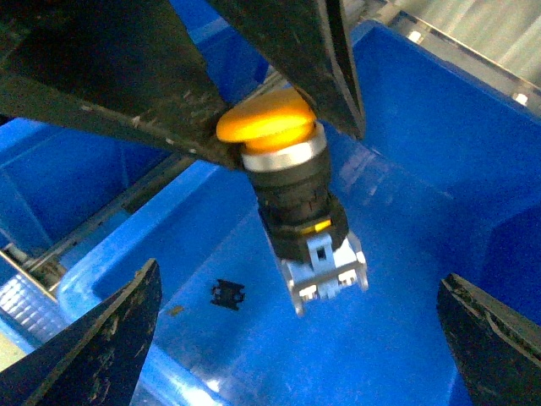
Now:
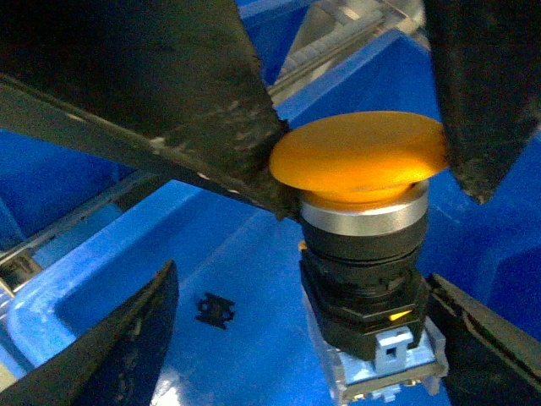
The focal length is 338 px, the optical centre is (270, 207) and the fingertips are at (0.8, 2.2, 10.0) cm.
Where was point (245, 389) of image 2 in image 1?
[264, 359]
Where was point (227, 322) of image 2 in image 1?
[239, 303]
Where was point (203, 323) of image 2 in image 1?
[218, 306]
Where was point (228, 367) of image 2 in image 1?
[242, 341]
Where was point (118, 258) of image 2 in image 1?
[139, 247]
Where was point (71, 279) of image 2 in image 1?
[102, 265]
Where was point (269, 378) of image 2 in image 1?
[281, 347]
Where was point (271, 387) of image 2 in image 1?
[285, 354]
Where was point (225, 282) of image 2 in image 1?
[233, 268]
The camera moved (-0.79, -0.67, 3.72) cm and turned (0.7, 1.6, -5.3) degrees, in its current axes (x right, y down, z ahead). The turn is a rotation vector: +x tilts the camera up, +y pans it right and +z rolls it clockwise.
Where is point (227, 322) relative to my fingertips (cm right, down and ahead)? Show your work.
Match in image 1: (239, 303)
Lens distortion: small
Without the rotation = (239, 303) rotated by (-0.7, -1.6, 5.3) degrees = (220, 304)
Parallax in y = 304 − 322 = -18 px
Pixels from centre = 304 − 207 = 97 px
Depth = (focal length × move down − pixels from centre × move ahead) / parallax = (338 × (-0.67) − 97 × 3.72) / (-18) = (-226.46 − 360.84) / (-18) = -587.3 / (-18) = 32.6 cm
Right of the camera = (x − centre x) × depth / focal length = (227 − 270) × 32.6 / 338 = -4.1 cm
Down from the camera = (y − centre y) × depth / focal length = (322 − 207) × 32.6 / 338 = 11.1 cm
Offset = (right, down, depth) − fingertips = (-4.1, 11.1, 32.6) − (0.8, 2.2, 10.0) = (-4.9, 8.9, 22.6) cm
Would closing now pinch that exact spot? no
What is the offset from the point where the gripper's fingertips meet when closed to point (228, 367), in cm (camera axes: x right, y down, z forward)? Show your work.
Match in image 1: (242, 341)
Lens distortion: small
Without the rotation = (242, 341) rotated by (-0.7, -1.6, 5.3) degrees = (220, 343)
Parallax in y = 343 − 367 = -24 px
Pixels from centre = 343 − 207 = 136 px
Depth = (focal length × move down − pixels from centre × move ahead) / parallax = (338 × (-0.67) − 136 × 3.72) / (-24) = (-226.46 − 505.92) / (-24) = -732.38 / (-24) = 30.5 cm
Right of the camera ≈ -3.8 cm
Down from the camera ≈ 14.6 cm
Offset = (right, down, depth) − fingertips = (-3.8, 14.6, 30.5) − (0.8, 2.2, 10.0) = (-4.6, 12.4, 20.5) cm
Would closing now pinch that exact spot? no
